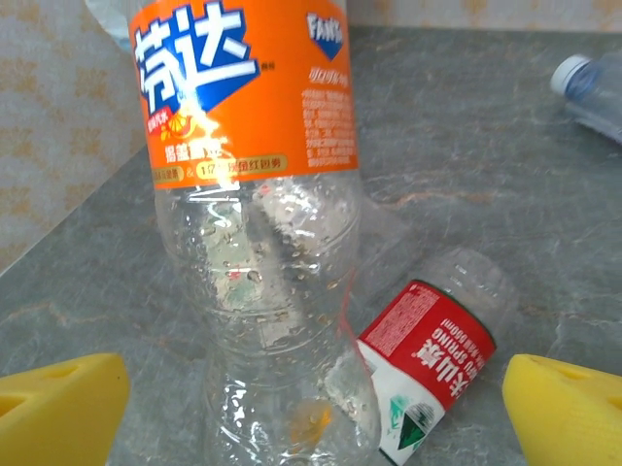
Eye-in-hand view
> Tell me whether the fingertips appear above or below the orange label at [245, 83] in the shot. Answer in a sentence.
The fingertips appear below the orange label at [245, 83] in the shot.
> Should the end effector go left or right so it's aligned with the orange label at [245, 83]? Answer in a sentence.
Compared with the jaws, the orange label at [245, 83] is off to the left.
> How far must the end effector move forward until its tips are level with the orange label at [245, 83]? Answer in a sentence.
The remaining forward travel before the fingers are even with the orange label at [245, 83] is 36 mm.
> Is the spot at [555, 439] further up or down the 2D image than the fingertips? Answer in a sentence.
In the 2D image, the spot at [555, 439] appears further down.
